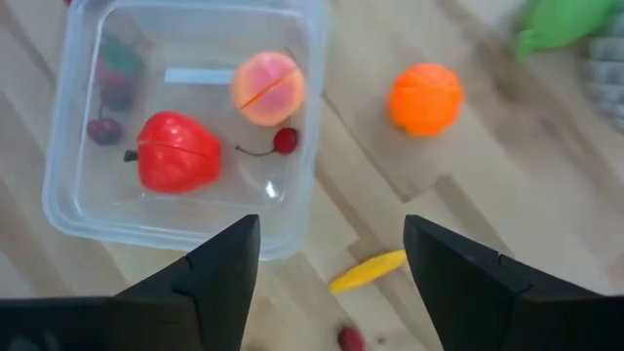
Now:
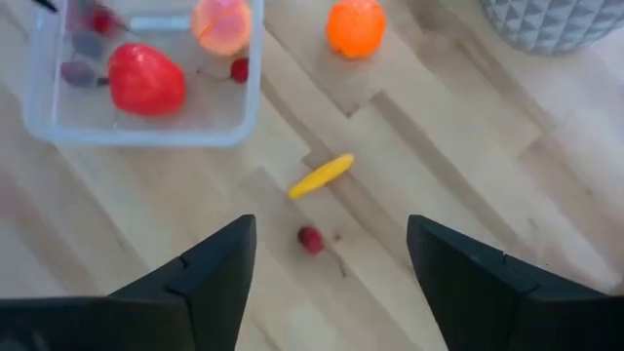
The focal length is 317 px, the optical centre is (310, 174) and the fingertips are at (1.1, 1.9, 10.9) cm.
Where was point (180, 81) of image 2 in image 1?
[216, 155]
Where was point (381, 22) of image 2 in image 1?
[457, 103]
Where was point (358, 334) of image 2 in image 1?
out of view
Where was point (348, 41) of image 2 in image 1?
[414, 119]
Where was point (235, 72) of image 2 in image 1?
[279, 144]
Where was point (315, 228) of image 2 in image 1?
[356, 329]
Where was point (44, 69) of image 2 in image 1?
[70, 128]
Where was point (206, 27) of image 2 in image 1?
[249, 99]
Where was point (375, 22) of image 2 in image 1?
[451, 104]
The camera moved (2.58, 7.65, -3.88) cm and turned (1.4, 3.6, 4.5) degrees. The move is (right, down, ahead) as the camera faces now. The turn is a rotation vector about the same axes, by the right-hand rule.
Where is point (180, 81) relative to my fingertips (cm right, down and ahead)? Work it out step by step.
Same point in image 1: (216, 155)
Lens distortion: small
Corrected for the turn = (216, 155) rotated by (-1.4, -3.6, -4.5) degrees = (193, 171)
Disparity in y = 171 − 81 = 90 px
Pixels from centre = 171 − 174 = -3 px
Depth = (focal length × move down − pixels from centre × move ahead) ÷ disparity = (317 × 7.65 − (-3) × (-3.88)) ÷ 90 = (2425.05 − 11.64) ÷ 90 = 2413.41 ÷ 90 = 26.8 cm
Right of the camera = (x − centre x) × depth ÷ focal length = (180 − 310) × 26.8 ÷ 317 = -11.0 cm
Down from the camera = (y − centre y) × depth ÷ focal length = (81 − 174) × 26.8 ÷ 317 = -7.9 cm
From the fingertips = (right, down, depth) − fingertips = (-11.0, -7.9, 26.8) − (1.1, 1.9, 10.9) = (-12.1, -9.8, 15.9) cm
Between the fingers? no
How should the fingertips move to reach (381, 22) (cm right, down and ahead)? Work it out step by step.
Same point in image 1: (457, 103)
Lens distortion: small
Corrected for the turn = (457, 103) rotated by (-1.4, -3.6, -4.5) degrees = (427, 103)
Disparity in y = 103 − 22 = 81 px
Pixels from centre = 103 − 174 = -71 px
Depth = (focal length × move down − pixels from centre × move ahead) ÷ disparity = (317 × 7.65 − (-71) × (-3.88)) ÷ 81 = (2425.05 − 275.48) ÷ 81 = 2149.57 ÷ 81 = 26.5 cm
Right of the camera ≈ 6.1 cm
Down from the camera ≈ -12.8 cm
From the fingertips = (right, down, depth) − fingertips = (6.1, -12.8, 26.5) − (1.1, 1.9, 10.9) = (5.0, -14.7, 15.6) cm
Between the fingers? no
